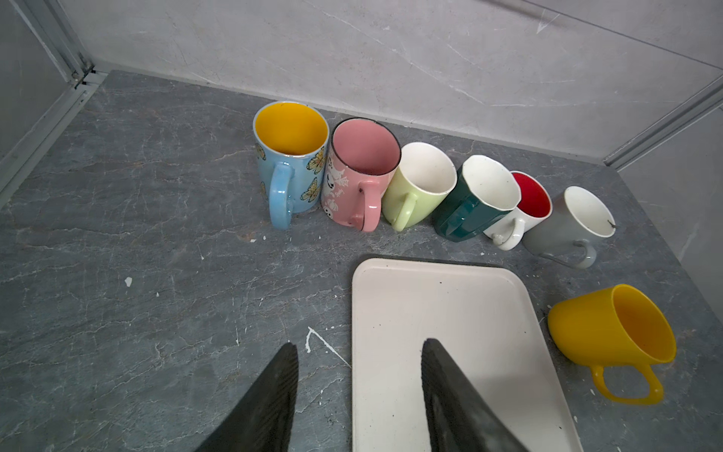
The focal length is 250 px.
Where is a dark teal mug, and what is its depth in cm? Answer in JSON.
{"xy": [460, 214], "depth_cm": 34.0}
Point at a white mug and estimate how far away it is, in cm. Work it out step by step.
Location: (533, 200)
Endpoints: (504, 250), (536, 180)
Apparent size = √((536 - 504)² + (250 - 180)²) = 77 px
Real size ≈ 12.6 cm
Distance = focal length · real size / apparent size = 250 · 12.6 / 77 = 40.9 cm
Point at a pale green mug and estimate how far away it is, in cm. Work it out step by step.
Location: (410, 209)
Endpoints: (397, 169), (436, 207)
Apparent size = √((436 - 397)² + (207 - 169)²) = 54 px
Real size ≈ 6.8 cm
Distance = focal length · real size / apparent size = 250 · 6.8 / 54 = 31.5 cm
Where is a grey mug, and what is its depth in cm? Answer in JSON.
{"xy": [581, 223], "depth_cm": 35.2}
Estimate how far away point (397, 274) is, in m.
0.35
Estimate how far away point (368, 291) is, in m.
0.33
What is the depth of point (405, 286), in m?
0.35
